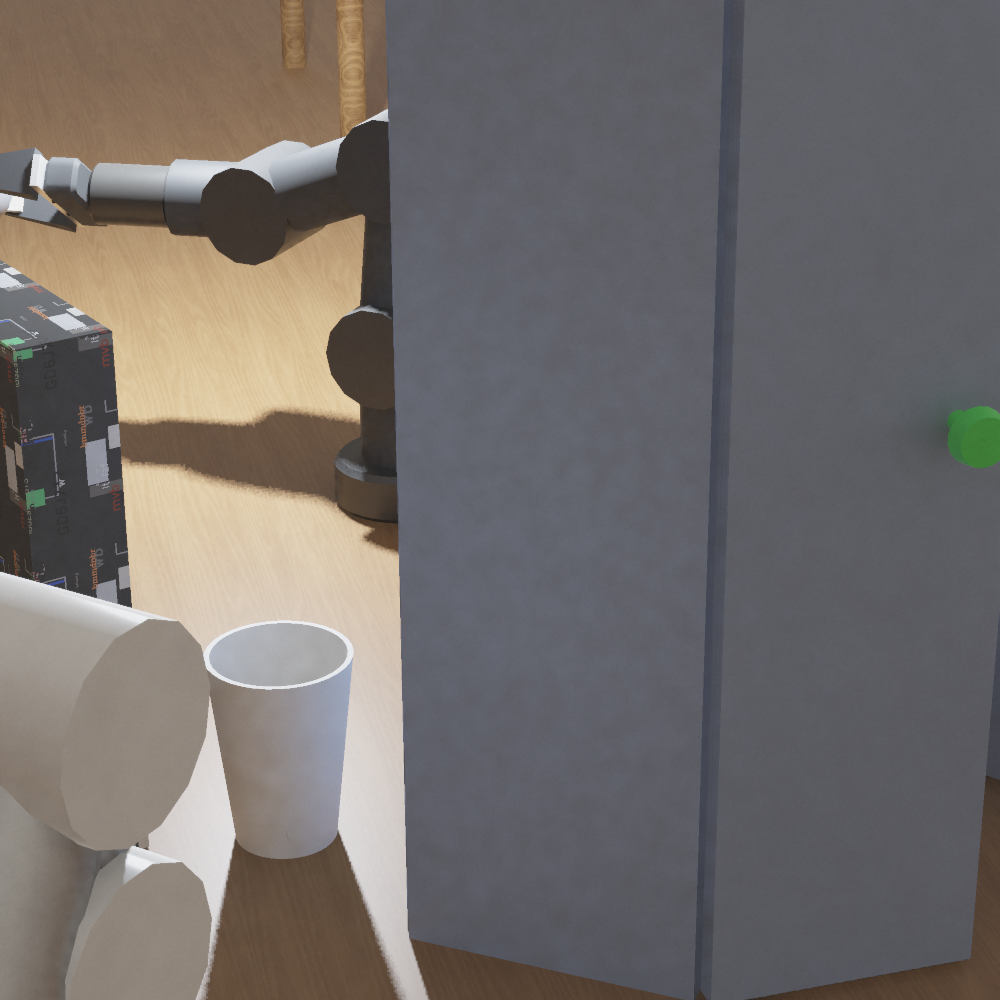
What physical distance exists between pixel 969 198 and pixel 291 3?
193.3 centimetres

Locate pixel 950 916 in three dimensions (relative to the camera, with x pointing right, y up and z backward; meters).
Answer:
(0.222, -0.205, -1.231)

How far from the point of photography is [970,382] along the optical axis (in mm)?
1115

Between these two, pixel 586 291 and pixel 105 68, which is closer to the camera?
pixel 586 291

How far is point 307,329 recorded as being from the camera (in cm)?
210.7

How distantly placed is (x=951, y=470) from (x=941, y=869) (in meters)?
0.21

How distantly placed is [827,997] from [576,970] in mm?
124

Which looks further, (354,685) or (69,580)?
(354,685)

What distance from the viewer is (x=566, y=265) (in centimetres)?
109.3

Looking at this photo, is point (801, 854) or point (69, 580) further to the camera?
point (69, 580)

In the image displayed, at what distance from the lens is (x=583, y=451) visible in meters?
1.12

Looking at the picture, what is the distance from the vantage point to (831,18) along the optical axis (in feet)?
3.37

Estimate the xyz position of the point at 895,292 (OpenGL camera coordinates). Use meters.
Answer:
(0.172, 0.090, -1.086)

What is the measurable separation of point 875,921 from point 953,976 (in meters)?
0.05

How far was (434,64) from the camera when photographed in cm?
108.1

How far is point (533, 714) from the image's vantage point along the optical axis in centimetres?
118.9

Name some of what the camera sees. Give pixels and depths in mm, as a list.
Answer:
- cup (282,732): 1299 mm

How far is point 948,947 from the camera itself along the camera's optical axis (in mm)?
1238
